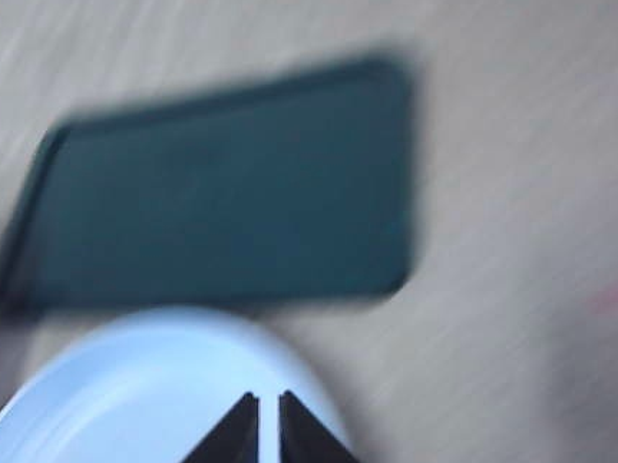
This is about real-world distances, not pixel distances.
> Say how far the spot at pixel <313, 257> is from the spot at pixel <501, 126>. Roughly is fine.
About 0.11m
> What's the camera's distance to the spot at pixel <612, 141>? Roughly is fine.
About 0.30m
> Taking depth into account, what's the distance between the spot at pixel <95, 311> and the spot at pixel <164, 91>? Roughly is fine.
About 0.17m
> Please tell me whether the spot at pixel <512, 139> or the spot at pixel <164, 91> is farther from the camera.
The spot at pixel <164, 91>
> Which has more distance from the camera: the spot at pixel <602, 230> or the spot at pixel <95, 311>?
The spot at pixel <95, 311>
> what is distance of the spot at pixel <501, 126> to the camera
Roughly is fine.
About 0.33m
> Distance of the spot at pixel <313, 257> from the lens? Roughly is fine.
About 0.32m
